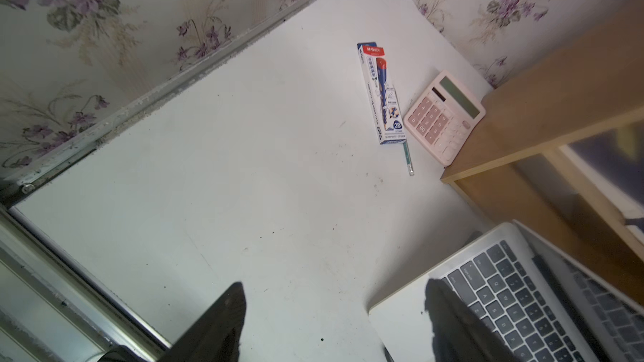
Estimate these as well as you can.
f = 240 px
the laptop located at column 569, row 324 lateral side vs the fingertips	right
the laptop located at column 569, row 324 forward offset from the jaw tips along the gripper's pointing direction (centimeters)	11
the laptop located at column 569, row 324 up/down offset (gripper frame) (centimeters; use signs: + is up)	-21
